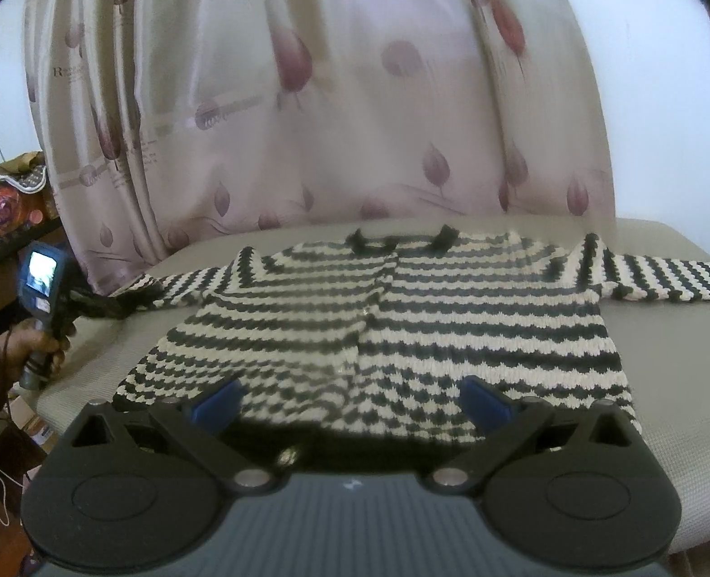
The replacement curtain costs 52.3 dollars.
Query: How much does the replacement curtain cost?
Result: The replacement curtain costs 52.3 dollars.
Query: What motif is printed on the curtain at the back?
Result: Dark reddish leaf or bud shapes
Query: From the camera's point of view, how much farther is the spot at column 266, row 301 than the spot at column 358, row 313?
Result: It's 6.1 cm farther away.
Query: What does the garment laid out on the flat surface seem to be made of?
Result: Knitted yarn
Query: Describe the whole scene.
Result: A dark-and-light garment is spread out with its sleeves extended on a pale padded surface, in front of a printed curtain. A black gripper with blue parts fills the bottom of the view. At the left, a hand holds another device with a lit screen, near a cluttered shelf.
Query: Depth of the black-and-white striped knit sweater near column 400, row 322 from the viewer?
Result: Maybe 33.0 cm.
